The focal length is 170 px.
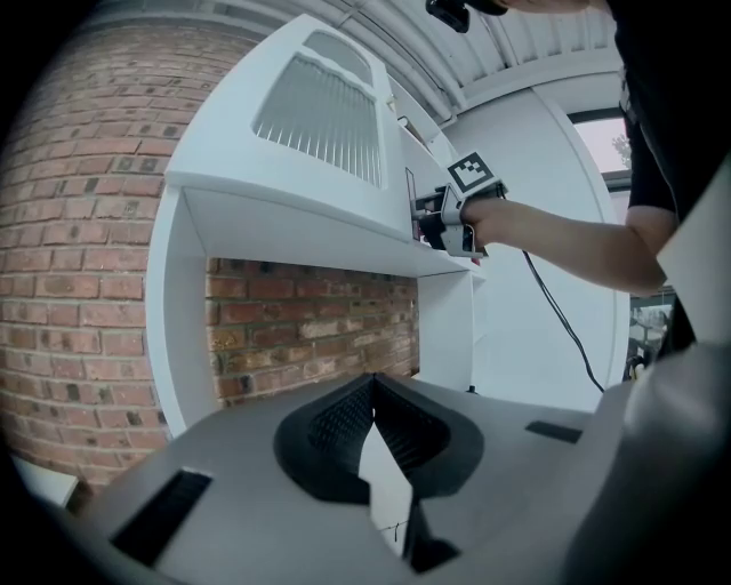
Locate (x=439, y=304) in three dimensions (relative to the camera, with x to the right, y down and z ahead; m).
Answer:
(0.274, 0.056, 0.638)

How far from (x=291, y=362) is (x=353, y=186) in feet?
1.443

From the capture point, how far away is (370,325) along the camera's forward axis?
62.8 cm

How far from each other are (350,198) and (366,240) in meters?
0.089

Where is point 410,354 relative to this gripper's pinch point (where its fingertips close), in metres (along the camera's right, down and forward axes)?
(0.196, 0.260, 0.681)

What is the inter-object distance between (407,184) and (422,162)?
29.6 centimetres

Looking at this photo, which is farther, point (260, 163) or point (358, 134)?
point (358, 134)

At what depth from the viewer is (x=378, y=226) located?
0.223 m

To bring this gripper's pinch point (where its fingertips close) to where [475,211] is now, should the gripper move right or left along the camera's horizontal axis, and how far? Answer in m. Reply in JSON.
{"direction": "right", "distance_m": 0.145}

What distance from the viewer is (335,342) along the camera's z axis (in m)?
0.521

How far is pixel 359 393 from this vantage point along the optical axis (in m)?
0.087

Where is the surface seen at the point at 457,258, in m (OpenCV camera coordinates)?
(0.252, -0.089, 0.453)

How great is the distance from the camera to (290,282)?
439mm

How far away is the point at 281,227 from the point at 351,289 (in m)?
0.388

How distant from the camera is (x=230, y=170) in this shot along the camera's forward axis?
0.101 m

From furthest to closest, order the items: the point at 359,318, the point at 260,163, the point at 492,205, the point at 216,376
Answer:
the point at 359,318 → the point at 216,376 → the point at 492,205 → the point at 260,163

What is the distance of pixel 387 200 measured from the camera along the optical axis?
0.229 meters

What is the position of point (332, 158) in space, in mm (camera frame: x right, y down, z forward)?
(-43, -161, 179)

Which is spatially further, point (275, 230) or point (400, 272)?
point (400, 272)

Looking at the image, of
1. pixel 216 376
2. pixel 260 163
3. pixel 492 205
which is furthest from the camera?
pixel 216 376

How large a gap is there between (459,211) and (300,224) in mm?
216

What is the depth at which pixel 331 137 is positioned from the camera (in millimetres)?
178

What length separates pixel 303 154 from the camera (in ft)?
0.477

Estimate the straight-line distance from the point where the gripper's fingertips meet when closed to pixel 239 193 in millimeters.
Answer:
183

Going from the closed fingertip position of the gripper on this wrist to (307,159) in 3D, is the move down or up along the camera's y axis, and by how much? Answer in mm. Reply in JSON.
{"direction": "up", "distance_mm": 190}

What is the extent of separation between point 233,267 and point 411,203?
0.408 metres

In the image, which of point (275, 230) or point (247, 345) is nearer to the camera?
point (275, 230)
